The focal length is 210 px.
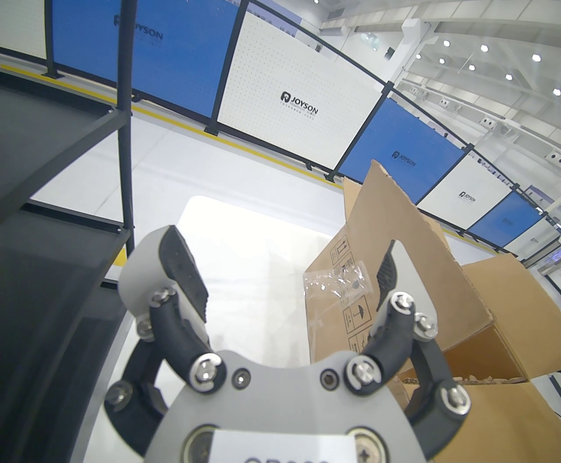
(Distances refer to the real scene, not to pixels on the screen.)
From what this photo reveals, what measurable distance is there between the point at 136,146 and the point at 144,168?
0.28m

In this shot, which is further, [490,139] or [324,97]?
[490,139]

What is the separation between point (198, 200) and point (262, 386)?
47.4cm

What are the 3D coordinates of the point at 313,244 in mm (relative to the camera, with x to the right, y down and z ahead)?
(72, 33, 546)

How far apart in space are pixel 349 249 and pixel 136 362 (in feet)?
0.97

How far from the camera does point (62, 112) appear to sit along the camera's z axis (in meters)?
0.34

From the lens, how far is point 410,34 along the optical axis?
404.0 centimetres

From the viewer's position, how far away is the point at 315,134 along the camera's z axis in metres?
2.32

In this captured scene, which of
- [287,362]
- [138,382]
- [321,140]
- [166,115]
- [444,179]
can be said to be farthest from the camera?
[444,179]

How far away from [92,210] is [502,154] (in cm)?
622.2

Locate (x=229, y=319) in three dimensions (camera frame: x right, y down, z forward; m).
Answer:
(-0.088, 0.138, 0.325)

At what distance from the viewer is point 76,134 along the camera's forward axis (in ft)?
0.97

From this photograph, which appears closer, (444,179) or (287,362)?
(287,362)

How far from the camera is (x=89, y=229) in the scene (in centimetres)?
56.1

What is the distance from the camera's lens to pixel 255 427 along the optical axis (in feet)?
0.17

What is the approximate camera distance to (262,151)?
7.937 ft

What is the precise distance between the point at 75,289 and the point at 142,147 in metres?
1.46

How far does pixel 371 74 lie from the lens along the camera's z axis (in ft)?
6.49

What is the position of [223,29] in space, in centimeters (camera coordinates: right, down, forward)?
(-51.3, -165.3, 161.3)

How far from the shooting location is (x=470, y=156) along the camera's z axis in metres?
2.64

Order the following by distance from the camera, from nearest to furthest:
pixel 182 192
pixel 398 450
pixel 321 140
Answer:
pixel 398 450 < pixel 182 192 < pixel 321 140

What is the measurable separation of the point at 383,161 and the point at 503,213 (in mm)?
2705

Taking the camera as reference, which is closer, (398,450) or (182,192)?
(398,450)
